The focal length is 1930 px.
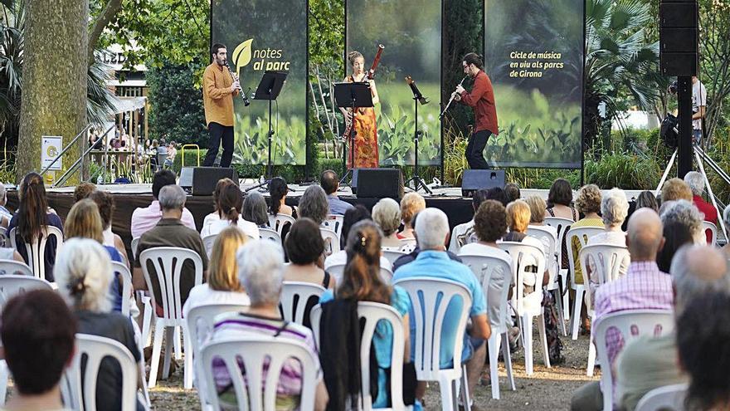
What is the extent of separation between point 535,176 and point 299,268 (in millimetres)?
22490

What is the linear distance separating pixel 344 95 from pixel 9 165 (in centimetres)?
1444

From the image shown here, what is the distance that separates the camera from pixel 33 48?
2692cm

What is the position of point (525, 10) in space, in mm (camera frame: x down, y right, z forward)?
(-2399, 1975, 23721)

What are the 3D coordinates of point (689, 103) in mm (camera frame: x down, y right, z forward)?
(-1049, 3339, 19818)

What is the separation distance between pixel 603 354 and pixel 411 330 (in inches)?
62.3

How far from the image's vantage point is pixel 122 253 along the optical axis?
11387 millimetres

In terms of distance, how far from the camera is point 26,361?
4.97 metres

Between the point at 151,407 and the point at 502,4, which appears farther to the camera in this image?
the point at 502,4

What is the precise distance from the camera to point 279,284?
6.77m

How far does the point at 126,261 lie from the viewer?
11174 millimetres

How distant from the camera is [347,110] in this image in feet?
77.2

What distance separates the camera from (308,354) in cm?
655

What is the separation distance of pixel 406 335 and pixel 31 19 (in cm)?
1983

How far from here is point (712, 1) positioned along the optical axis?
137 feet

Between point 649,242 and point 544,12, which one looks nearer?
point 649,242

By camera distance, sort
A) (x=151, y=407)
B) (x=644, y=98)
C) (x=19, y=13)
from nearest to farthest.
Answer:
1. (x=151, y=407)
2. (x=19, y=13)
3. (x=644, y=98)

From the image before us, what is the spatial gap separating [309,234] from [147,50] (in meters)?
29.2

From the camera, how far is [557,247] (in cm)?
1468

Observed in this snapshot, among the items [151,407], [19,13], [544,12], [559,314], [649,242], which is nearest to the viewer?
[649,242]

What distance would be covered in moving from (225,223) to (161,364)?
125 centimetres

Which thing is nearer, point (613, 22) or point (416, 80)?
point (416, 80)

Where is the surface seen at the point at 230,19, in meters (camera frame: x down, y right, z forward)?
(-2.38, -1.73, 24.69)
